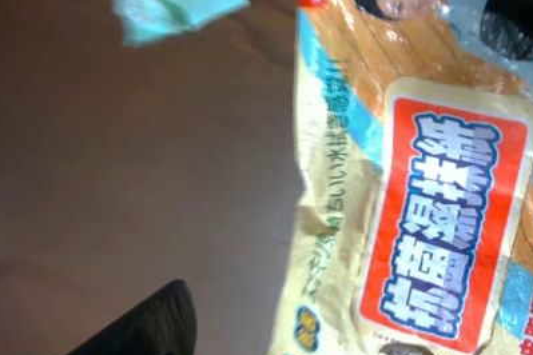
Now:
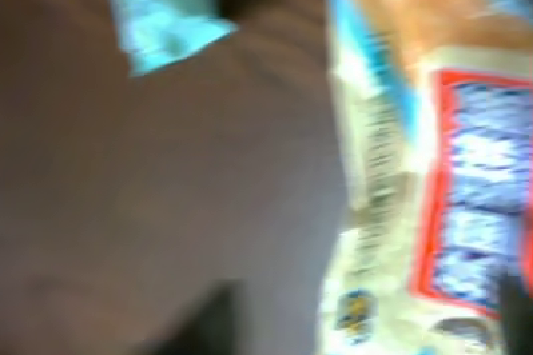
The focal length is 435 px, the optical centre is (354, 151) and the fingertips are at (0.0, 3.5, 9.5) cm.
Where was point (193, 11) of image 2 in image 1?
out of view
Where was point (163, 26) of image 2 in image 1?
out of view
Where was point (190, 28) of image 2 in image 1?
out of view
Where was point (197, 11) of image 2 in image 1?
out of view
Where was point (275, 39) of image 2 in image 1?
[289, 17]
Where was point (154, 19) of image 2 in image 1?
out of view
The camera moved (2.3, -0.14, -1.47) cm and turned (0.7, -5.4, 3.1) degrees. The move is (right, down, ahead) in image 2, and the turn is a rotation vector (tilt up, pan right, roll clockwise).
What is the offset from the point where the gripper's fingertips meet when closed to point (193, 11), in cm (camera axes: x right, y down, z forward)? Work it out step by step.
Same point in image 1: out of view, so can't triangulate
Depth ≈ 17.7 cm
Right of the camera = (x − centre x) × depth ÷ focal length = (193 − 354) × 17.7 ÷ 435 = -6.6 cm
Down from the camera = (y − centre y) × depth ÷ focal length = (11 − 151) × 17.7 ÷ 435 = -5.7 cm
From the fingertips = (right, down, depth) − fingertips = (-6.6, -5.7, 17.7) − (0.0, 3.5, 9.5) = (-6.6, -9.2, 8.2) cm
Would closing now pinch that exact spot? no
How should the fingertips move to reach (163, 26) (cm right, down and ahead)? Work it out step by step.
Same point in image 1: out of view, so can't triangulate
Depth ≈ 18.3 cm
Right of the camera = (x − centre x) × depth ÷ focal length = (163 − 354) × 18.3 ÷ 435 = -8.0 cm
Down from the camera = (y − centre y) × depth ÷ focal length = (26 − 151) × 18.3 ÷ 435 = -5.3 cm
From the fingertips = (right, down, depth) − fingertips = (-8.0, -5.3, 18.3) − (0.0, 3.5, 9.5) = (-8.0, -8.8, 8.8) cm
Would closing now pinch that exact spot? no
